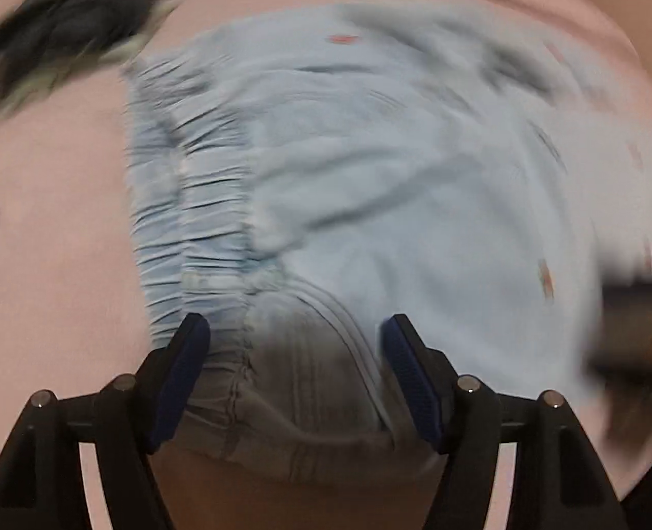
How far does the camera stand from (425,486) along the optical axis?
9.3cm

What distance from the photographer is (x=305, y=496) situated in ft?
0.30

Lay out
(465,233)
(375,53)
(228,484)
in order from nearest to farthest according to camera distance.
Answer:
(228,484) → (465,233) → (375,53)

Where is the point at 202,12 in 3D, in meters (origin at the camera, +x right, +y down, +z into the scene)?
(-0.138, -0.288, 0.253)

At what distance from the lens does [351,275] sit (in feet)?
0.38

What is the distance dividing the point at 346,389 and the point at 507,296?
7.5 centimetres

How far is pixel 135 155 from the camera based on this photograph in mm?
140

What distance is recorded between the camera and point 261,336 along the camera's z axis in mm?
107

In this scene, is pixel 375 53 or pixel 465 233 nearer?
pixel 465 233

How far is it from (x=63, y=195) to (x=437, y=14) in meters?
0.27

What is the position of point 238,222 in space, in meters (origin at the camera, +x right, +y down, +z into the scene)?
(-0.035, -0.017, 0.121)

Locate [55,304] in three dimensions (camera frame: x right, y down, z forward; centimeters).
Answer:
(-12.0, 2.1, 10.1)

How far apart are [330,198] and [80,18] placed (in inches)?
11.15

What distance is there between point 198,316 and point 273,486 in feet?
0.22

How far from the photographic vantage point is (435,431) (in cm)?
6.6

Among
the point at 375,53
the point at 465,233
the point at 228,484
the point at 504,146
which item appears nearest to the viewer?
the point at 228,484

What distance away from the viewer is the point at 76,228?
0.389ft

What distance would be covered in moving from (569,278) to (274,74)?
0.20 m

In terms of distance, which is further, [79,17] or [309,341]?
[79,17]

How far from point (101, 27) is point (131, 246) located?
23.6cm

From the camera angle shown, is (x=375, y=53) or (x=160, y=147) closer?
(x=160, y=147)

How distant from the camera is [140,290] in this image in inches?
4.27

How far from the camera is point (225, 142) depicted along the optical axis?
14.1cm
